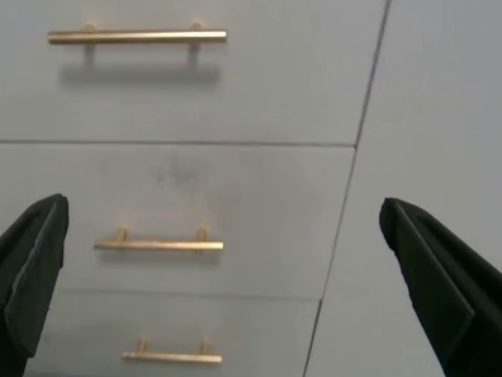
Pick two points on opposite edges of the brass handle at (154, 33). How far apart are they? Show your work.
Physical size ≈ 14.5 cm
Edge pixels: (48, 33), (226, 33)
Apparent size = 226 − 48 = 178 px
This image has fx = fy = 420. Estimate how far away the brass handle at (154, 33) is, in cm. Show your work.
Depth = focal length × physical size / apparent size = 420 × 14.5 / 178 = 34.2 cm
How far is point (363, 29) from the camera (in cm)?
34.6
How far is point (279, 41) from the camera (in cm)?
35.6
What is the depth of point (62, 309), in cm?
62.3
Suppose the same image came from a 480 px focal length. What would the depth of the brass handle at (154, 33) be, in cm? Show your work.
Depth = focal length × physical size / apparent size = 480 × 14.5 / 178 = 39.1 cm
